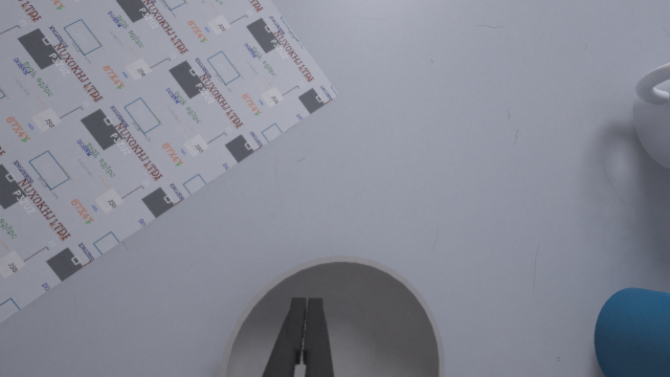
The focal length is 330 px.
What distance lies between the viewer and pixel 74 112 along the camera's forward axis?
0.177 meters

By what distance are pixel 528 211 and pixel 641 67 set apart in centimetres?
16.5

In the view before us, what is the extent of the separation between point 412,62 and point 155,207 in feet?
0.605

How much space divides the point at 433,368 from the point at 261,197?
131 millimetres

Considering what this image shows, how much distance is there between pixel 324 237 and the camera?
19.8cm

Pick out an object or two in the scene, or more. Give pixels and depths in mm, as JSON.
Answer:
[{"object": "bowl", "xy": [357, 318], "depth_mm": 193}]

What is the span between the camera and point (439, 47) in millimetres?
229

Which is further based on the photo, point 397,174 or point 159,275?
point 397,174

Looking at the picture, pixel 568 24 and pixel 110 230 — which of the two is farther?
pixel 568 24

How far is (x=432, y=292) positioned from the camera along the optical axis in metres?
0.209

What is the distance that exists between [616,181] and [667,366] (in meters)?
0.125

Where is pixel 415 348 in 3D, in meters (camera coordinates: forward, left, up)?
(0.183, -0.044, -0.089)

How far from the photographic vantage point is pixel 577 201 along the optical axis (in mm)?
240

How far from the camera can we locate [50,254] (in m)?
0.168

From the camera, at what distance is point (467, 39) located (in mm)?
234

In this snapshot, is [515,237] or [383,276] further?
[515,237]

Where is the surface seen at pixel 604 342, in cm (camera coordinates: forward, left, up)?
(22.4, -18.4, -10.5)

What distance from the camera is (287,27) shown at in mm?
207
